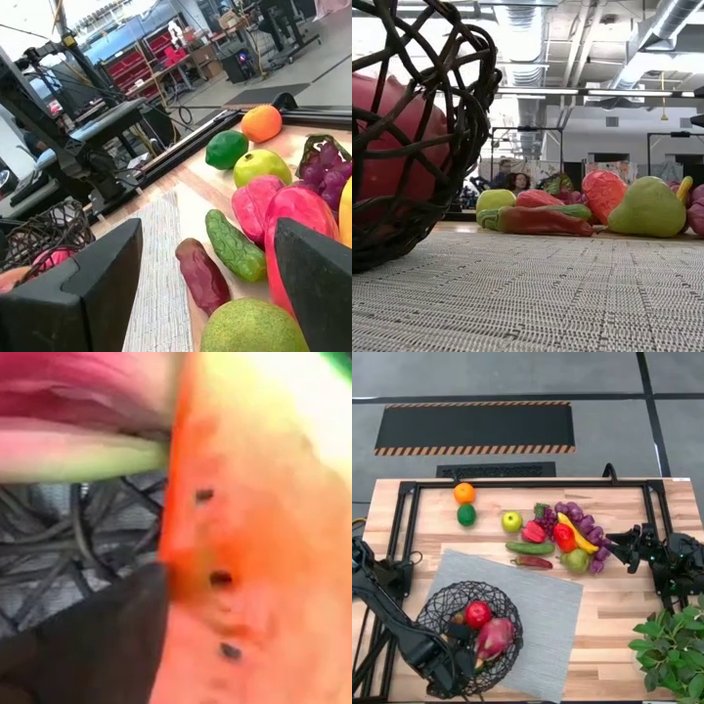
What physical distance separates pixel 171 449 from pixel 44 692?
0.055m

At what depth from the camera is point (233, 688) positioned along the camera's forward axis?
0.349 feet

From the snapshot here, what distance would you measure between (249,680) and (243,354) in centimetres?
6.3

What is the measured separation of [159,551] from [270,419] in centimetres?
3.8

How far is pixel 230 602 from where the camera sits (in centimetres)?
10.2

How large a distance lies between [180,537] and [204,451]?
18 mm

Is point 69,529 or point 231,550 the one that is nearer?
point 231,550

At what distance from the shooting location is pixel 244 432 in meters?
0.093

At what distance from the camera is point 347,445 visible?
0.087 metres

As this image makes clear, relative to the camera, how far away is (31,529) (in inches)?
6.94

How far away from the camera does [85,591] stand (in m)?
0.174

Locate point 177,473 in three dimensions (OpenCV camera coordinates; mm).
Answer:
(1, -11, 102)

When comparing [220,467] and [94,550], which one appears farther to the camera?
[94,550]

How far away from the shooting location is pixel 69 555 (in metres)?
0.172

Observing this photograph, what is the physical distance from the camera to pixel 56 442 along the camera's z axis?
102mm

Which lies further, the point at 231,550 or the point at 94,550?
the point at 94,550

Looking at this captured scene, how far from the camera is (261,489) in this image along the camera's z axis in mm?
95

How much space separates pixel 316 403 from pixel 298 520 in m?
0.021

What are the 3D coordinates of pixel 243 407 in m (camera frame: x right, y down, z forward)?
(0.012, -0.022, 0.092)

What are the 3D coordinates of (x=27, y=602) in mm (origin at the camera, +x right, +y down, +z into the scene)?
(-46, 24, 179)

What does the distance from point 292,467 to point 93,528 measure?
0.299 feet
